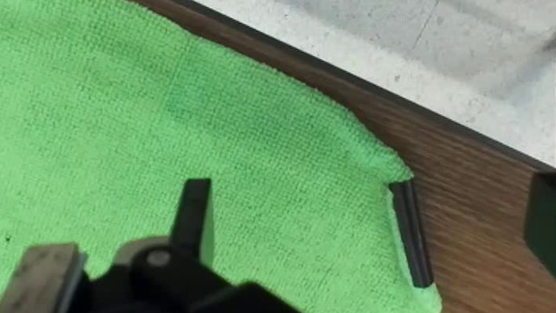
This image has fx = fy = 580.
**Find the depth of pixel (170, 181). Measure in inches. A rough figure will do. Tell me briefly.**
From the lens, pixel (170, 181) is about 10in away.

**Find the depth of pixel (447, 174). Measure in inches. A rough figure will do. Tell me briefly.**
From the lens, pixel (447, 174) is about 10in away.

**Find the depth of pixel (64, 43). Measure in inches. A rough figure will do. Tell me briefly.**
From the lens, pixel (64, 43) is about 9in away.

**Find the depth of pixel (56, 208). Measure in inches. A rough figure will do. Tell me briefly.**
From the lens, pixel (56, 208) is about 10in away.

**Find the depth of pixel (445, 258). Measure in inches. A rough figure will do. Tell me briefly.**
From the lens, pixel (445, 258) is about 10in away.

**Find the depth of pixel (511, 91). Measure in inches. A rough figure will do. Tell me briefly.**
From the lens, pixel (511, 91) is about 36in away.

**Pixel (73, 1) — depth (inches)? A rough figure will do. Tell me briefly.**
In this image, the depth of pixel (73, 1) is roughly 9in.

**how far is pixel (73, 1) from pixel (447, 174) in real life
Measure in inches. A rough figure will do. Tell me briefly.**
As the crow flies, pixel (447, 174) to pixel (73, 1) is 7in.

